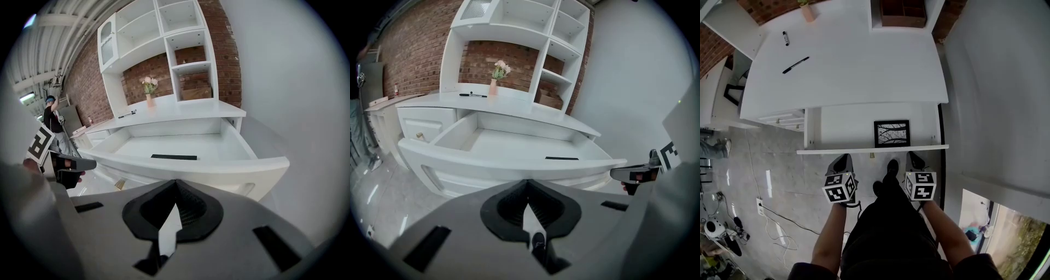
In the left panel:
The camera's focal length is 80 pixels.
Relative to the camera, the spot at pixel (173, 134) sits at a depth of 41 centimeters.
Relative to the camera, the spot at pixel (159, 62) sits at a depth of 66 centimeters.
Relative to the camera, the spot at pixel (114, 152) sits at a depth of 37 centimeters.
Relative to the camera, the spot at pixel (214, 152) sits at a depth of 25 centimeters.
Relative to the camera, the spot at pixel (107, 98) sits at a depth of 101 centimeters.
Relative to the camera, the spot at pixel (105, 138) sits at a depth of 35 centimeters.
